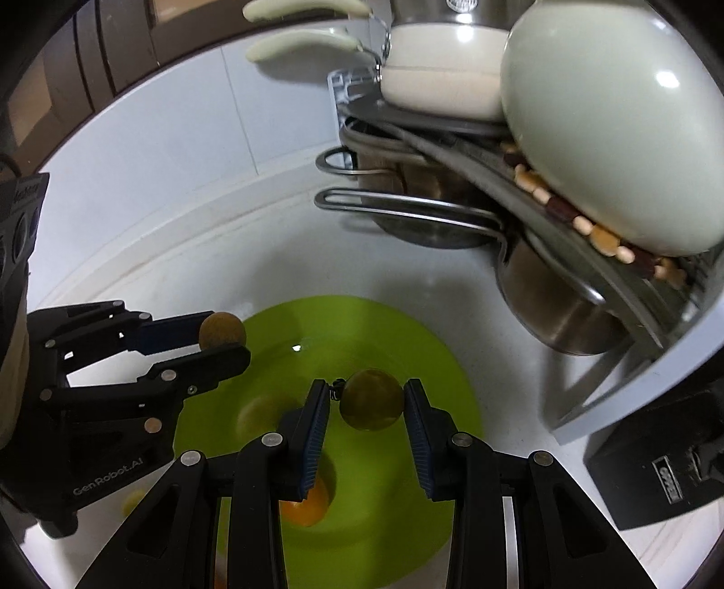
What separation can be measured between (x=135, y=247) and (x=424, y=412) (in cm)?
44.4

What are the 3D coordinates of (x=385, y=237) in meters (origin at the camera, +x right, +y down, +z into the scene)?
(0.022, -0.080, 0.297)

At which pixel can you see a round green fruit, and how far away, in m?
(372, 398), 0.109 m

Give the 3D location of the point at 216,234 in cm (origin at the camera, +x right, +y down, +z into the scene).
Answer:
(-21.0, -10.7, 34.0)

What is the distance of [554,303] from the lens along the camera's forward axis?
17.2cm

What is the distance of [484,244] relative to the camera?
27.4 cm

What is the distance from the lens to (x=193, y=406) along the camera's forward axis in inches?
7.03

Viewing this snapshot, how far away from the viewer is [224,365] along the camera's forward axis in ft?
0.396

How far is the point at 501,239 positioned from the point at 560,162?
0.113 meters

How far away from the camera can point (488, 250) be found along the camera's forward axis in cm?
27.3

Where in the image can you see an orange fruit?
(304, 505)

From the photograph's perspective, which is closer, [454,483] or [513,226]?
[454,483]

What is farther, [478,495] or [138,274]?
[138,274]

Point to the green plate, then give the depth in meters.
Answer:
(407, 353), 0.195 meters

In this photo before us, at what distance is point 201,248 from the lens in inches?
12.88

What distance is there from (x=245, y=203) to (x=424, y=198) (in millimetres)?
262

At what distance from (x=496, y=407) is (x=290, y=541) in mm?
169

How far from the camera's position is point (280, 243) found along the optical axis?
1.016 feet

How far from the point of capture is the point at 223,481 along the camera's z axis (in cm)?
6.1

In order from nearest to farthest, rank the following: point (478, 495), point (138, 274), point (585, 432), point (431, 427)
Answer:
1. point (478, 495)
2. point (431, 427)
3. point (585, 432)
4. point (138, 274)
